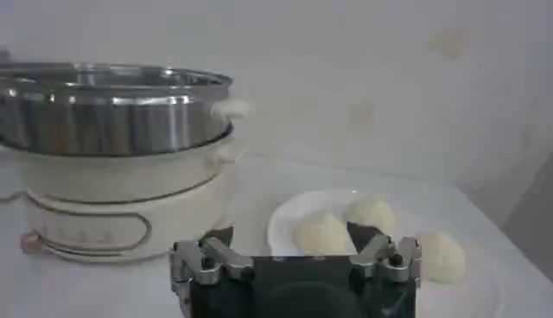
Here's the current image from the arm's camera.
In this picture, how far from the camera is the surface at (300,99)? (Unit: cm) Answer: 71.1 centimeters.
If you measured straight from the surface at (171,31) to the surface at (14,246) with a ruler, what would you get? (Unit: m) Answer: My estimate is 0.543 meters.
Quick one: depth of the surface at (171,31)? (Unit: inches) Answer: Close to 27.2 inches.
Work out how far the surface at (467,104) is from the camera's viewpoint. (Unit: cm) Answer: The surface at (467,104) sits about 66.1 centimeters away.
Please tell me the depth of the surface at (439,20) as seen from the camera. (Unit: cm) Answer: Maybe 60.6 centimeters.
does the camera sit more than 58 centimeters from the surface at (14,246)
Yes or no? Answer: No.
